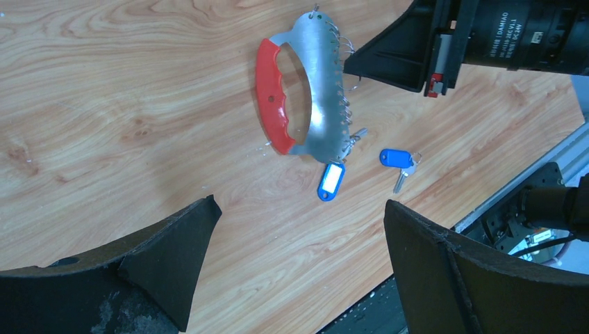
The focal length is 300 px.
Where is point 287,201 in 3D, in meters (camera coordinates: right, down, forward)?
(-0.013, 0.034, 0.326)

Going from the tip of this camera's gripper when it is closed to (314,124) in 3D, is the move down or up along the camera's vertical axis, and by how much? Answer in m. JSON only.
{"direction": "up", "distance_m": 0.065}

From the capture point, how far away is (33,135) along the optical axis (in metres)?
0.245

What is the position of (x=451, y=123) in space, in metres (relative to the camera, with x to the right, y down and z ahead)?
(0.216, -0.066, 0.426)

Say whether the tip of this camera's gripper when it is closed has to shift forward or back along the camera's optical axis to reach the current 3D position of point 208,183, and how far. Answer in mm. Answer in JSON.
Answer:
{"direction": "forward", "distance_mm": 147}

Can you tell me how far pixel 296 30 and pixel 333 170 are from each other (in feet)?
0.498

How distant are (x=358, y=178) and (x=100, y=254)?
30.9 centimetres

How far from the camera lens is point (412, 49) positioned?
24.9 cm

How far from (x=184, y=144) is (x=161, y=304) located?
0.217 meters

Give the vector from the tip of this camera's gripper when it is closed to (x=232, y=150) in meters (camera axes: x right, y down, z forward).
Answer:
(-0.067, -0.037, 0.157)

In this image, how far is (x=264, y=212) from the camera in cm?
31.6

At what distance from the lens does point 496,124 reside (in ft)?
1.520

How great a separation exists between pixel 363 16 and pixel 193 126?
253mm

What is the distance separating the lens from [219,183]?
0.300 m

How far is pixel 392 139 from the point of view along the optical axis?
38.5cm

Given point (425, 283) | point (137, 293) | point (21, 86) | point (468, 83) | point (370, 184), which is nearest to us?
point (137, 293)

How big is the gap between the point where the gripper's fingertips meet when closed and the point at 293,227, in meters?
0.184

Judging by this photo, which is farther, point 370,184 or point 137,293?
point 370,184

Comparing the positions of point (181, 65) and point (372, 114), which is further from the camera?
point (372, 114)

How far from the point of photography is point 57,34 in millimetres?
255

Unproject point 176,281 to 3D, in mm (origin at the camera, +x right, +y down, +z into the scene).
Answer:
(-44, 40, 106)

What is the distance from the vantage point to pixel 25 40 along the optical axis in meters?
0.246

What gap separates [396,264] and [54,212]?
273 mm

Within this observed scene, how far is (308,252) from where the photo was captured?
33.2cm

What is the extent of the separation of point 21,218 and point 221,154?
0.552 feet

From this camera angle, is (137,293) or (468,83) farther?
(468,83)

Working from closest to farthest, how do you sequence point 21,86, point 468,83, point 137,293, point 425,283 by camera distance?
point 137,293 < point 425,283 < point 21,86 < point 468,83
